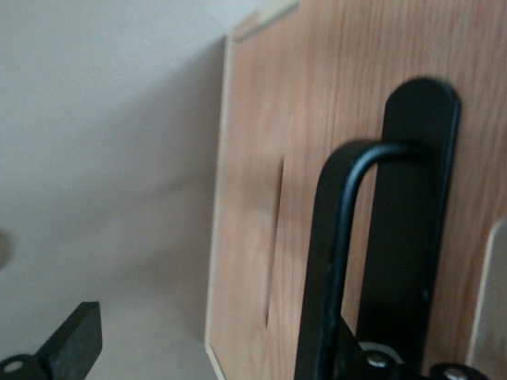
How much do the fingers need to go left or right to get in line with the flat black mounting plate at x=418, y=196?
8.0 cm right, approximately.
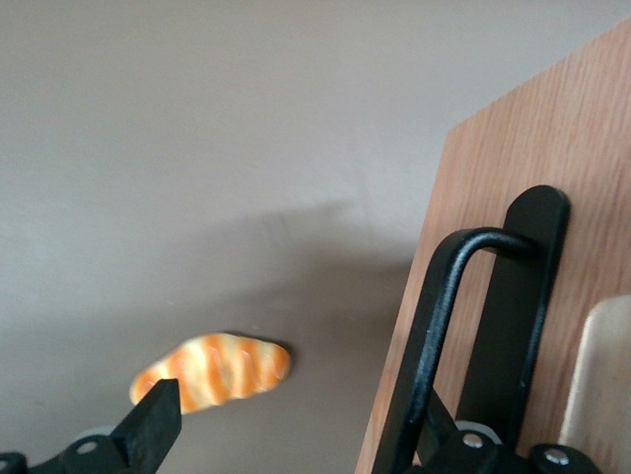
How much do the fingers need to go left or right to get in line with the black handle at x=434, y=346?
4.7 cm right, approximately.
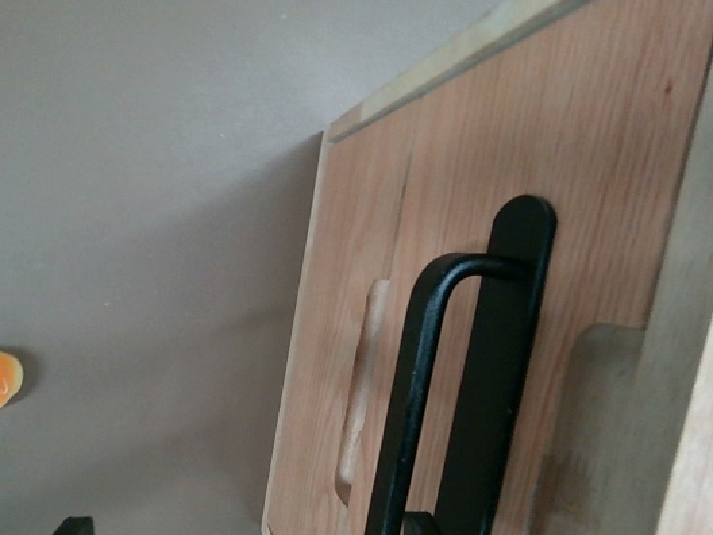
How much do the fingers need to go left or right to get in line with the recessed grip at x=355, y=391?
5.2 cm right, approximately.
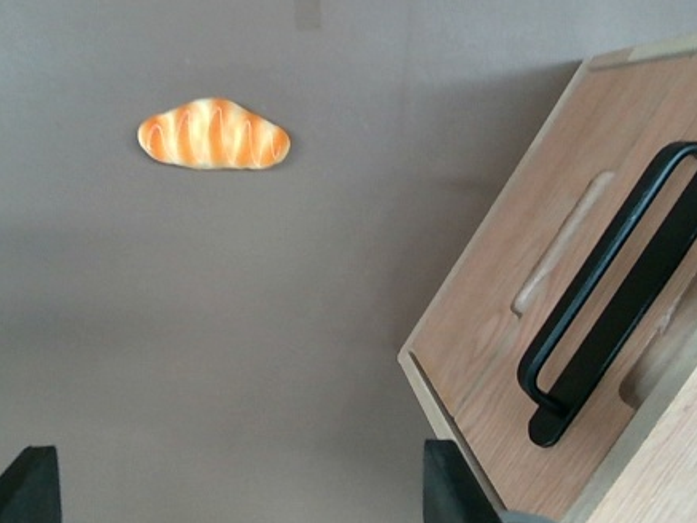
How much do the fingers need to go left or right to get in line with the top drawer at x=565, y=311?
16.9 cm right, approximately.
